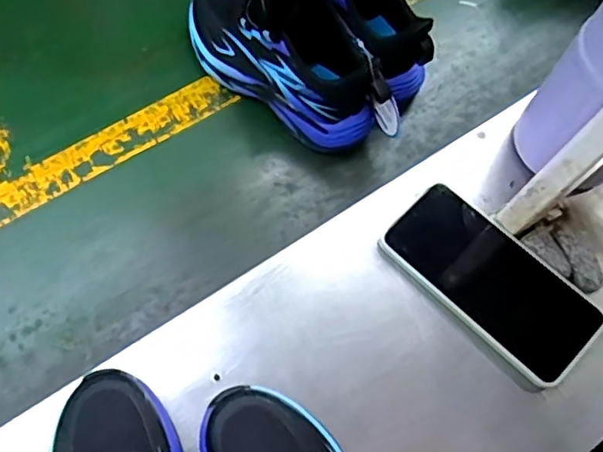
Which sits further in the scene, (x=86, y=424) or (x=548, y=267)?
(x=548, y=267)

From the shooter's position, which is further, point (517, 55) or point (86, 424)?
point (517, 55)

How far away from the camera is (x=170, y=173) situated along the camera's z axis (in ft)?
1.67

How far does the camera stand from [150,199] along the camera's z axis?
0.49 meters

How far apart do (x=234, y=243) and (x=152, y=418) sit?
0.17 m

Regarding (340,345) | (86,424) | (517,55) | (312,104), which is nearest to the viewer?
(86,424)

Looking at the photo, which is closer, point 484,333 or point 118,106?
point 484,333

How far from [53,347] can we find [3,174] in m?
0.16

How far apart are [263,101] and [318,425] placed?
28.6 cm

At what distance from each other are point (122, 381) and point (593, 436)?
32.6 centimetres

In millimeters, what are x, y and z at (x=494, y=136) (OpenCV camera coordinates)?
(164, -78, 526)

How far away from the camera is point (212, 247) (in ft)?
1.58

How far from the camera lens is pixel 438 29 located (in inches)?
23.67

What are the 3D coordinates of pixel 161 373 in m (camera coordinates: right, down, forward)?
(-0.102, 0.107, 0.414)

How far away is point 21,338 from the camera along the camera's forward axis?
16.98 inches

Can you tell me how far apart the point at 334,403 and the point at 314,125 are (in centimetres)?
22.7

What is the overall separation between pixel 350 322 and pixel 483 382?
10.4 centimetres

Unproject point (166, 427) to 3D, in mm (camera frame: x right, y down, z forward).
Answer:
(-90, 133, 381)

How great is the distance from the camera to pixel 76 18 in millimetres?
556

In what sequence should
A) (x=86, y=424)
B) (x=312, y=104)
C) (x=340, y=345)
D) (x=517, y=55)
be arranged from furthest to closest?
(x=517, y=55)
(x=312, y=104)
(x=340, y=345)
(x=86, y=424)

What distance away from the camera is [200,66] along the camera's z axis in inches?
21.59

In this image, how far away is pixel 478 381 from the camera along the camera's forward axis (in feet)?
1.45

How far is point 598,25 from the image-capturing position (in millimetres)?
398
